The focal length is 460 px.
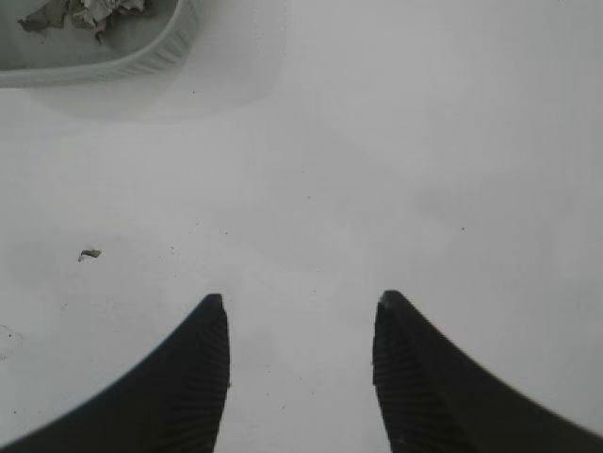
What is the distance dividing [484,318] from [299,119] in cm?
17.8

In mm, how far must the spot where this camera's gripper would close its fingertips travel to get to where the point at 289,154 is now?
176

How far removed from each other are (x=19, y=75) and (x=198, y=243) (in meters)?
0.137

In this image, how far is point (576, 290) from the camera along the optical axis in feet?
1.010

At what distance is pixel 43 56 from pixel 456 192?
262 mm

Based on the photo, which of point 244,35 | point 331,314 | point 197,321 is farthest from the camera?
point 331,314

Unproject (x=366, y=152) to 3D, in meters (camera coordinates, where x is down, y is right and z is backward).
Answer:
(-0.035, 0.039, -0.290)

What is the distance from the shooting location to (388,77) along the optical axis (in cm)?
28.6

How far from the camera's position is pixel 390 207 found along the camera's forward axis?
295 mm

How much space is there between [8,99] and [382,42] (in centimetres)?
22.5

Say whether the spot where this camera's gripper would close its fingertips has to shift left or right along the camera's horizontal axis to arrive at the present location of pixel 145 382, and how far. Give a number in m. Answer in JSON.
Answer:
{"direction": "left", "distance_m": 0.025}

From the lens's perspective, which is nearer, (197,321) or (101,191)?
(197,321)

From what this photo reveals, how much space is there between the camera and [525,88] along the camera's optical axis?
0.291 meters

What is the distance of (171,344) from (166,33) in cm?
13.6

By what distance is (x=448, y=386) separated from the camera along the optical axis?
0.076 meters

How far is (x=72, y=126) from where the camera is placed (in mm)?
278

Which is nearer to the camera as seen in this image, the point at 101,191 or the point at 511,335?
the point at 101,191

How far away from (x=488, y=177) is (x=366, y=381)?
0.505ft

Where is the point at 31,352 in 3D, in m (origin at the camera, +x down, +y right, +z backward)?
(0.090, -0.169, -0.291)

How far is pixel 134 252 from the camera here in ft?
0.943

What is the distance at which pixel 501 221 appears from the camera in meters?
0.300

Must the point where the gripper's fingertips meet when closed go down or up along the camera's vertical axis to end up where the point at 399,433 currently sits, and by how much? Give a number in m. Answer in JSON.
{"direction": "down", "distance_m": 0.022}

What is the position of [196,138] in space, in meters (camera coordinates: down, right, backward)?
(-0.043, -0.065, -0.283)

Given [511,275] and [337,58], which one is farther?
[511,275]

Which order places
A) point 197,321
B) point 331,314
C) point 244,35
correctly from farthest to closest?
point 331,314
point 244,35
point 197,321

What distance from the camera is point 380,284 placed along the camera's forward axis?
0.982 ft

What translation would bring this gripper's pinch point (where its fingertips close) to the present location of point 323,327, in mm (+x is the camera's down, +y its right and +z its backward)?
(51, 14, -179)
